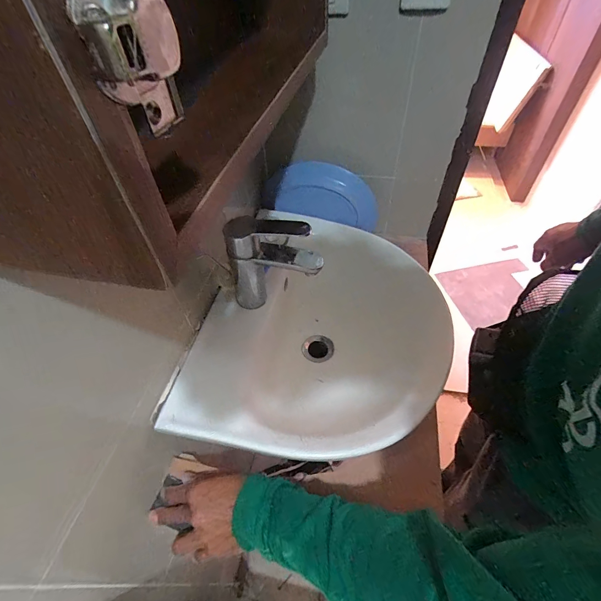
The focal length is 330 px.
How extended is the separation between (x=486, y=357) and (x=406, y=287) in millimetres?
226

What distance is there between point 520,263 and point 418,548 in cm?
180.2

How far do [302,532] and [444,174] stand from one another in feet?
2.169

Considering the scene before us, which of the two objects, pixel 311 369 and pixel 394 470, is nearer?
pixel 394 470

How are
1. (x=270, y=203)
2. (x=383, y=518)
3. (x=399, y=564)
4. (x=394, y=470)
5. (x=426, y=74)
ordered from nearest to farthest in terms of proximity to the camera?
(x=399, y=564), (x=383, y=518), (x=394, y=470), (x=426, y=74), (x=270, y=203)

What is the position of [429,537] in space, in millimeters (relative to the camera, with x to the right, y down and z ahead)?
(105, 194, 266)

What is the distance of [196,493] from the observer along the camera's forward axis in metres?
0.386

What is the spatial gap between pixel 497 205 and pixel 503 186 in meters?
0.122

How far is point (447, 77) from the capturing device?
0.541 m

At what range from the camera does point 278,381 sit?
1.890 ft

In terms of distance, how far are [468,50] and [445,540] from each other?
0.649m

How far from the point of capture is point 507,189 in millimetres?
1983

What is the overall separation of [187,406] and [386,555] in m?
0.293

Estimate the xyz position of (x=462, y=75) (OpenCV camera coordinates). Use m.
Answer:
(0.264, -0.369, 0.533)

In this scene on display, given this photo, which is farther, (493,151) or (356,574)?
(493,151)

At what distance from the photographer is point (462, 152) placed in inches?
24.96

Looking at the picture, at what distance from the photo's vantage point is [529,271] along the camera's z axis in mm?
1671

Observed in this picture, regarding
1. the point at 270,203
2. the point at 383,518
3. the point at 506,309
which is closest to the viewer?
the point at 383,518

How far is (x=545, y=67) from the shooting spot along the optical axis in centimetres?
170.0

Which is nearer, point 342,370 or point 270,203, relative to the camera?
point 342,370

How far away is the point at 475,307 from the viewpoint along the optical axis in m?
1.580

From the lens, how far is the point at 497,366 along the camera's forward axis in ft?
1.350

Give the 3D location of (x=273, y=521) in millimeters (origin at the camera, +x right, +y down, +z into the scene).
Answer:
(-29, 239, 353)
